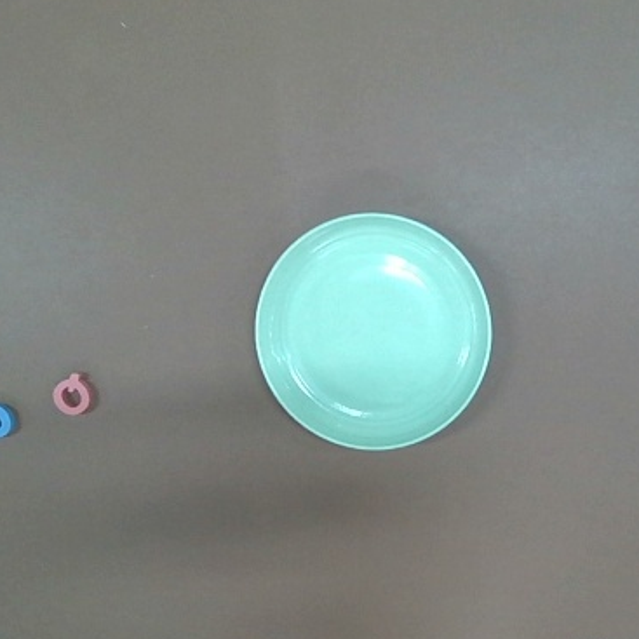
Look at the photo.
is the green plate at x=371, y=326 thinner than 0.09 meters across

no

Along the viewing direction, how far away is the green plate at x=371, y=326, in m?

about 0.584 meters

